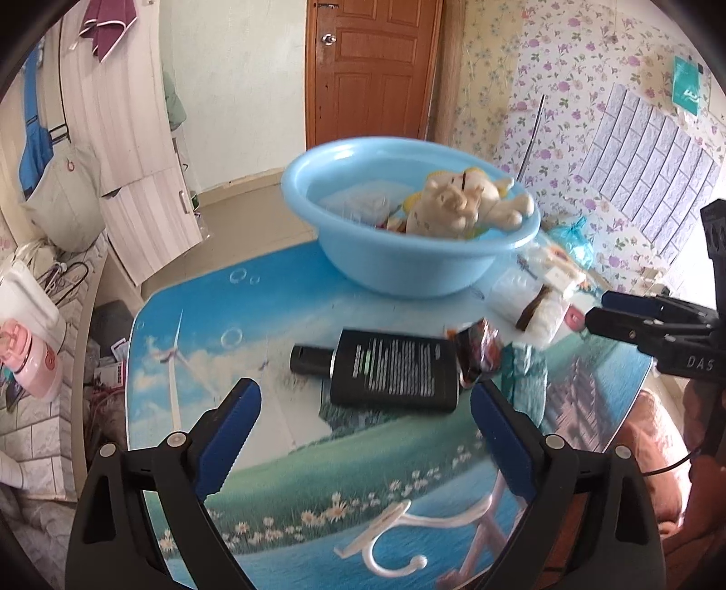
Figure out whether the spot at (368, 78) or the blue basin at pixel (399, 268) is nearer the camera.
blue basin at pixel (399, 268)
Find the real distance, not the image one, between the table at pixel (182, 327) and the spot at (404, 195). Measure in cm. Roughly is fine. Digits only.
28
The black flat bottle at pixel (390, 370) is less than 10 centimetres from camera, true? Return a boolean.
false
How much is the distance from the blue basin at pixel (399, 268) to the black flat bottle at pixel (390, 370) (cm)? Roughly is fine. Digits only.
8
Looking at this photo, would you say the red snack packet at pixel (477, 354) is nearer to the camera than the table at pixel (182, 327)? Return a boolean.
true
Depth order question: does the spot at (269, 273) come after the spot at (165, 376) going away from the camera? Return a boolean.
true
